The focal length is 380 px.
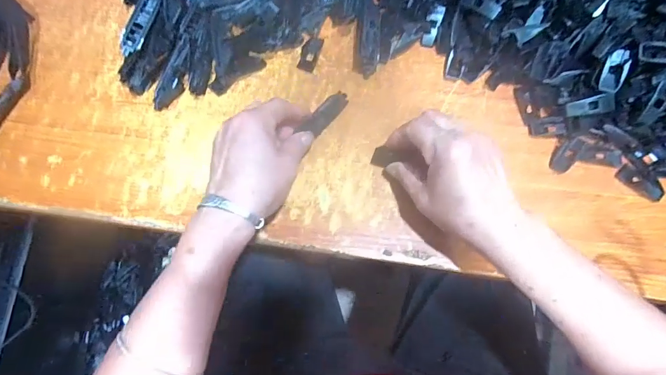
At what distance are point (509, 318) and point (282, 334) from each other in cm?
25.8

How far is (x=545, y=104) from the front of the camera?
0.39 meters

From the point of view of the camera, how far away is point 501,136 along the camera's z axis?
0.39 m

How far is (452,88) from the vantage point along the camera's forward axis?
408 mm

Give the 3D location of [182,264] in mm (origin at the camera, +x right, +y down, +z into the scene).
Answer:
(-107, 55, 272)

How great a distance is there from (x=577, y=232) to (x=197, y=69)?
1.343 feet

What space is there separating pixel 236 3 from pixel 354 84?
15.5cm

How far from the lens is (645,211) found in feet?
1.18

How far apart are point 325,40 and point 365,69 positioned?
6.5cm

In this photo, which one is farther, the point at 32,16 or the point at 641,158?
the point at 32,16

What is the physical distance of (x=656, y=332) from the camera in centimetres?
25.8

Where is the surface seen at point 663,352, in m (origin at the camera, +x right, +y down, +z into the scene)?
(0.218, 0.109, 0.252)

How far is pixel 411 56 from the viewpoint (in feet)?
1.38

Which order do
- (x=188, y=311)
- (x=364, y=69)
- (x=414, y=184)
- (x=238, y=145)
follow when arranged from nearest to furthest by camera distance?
(x=188, y=311) < (x=238, y=145) < (x=414, y=184) < (x=364, y=69)

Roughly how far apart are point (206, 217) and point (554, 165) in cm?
33.0

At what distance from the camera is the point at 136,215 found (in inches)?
14.72

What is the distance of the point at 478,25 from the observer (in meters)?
0.39

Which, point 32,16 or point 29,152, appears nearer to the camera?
point 29,152

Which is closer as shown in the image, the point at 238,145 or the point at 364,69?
the point at 238,145

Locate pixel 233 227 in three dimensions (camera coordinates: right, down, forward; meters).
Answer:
(-0.073, 0.030, 0.281)

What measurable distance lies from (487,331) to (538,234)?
7.19 inches

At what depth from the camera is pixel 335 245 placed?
361 mm

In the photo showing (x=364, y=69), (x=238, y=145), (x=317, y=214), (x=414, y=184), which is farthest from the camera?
(x=364, y=69)
